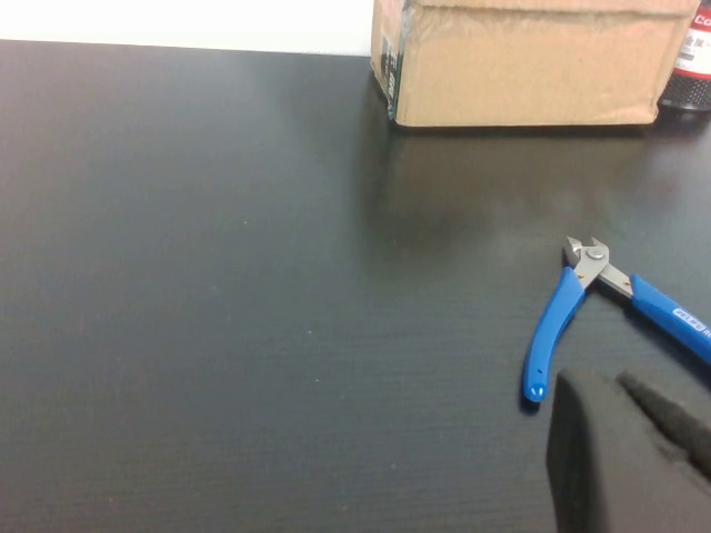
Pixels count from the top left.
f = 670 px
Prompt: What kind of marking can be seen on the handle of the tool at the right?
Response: There is white lettering printed on the handle.

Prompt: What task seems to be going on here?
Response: The gripper may be about to pick up the blue-handled cutters, though no grasp has happened yet.

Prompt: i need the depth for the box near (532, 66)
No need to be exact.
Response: About 455 mm.

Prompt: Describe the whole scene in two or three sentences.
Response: A dark tabletop fills most of the view, with an open blue-handled hand tool lying on the right side. A brown cardboard box stands at the back, next to a partly visible container with a red and white label. A dark gripper part pokes in at the bottom right corner.

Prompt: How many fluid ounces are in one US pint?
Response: 16 fluid ounces

